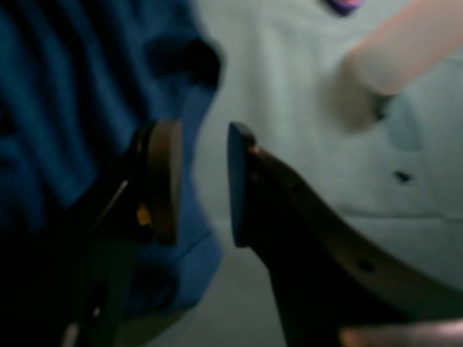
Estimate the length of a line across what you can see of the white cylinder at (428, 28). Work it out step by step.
Physical size ~ 6.8 cm
Edges: (409, 2), (447, 54)
Size in the image = sqrt((447 - 409)**2 + (54 - 2)**2) = 64 px
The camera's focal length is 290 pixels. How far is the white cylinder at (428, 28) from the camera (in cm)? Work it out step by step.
Distance from the camera = focal length * physical size / size in the image = 290 * 6.8 / 64 = 30.8 cm
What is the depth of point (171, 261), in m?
0.175
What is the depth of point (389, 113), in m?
0.353
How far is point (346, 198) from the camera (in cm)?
27.2
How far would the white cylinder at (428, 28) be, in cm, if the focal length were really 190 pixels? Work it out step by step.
Distance from the camera = focal length * physical size / size in the image = 190 * 6.8 / 64 = 20.2 cm
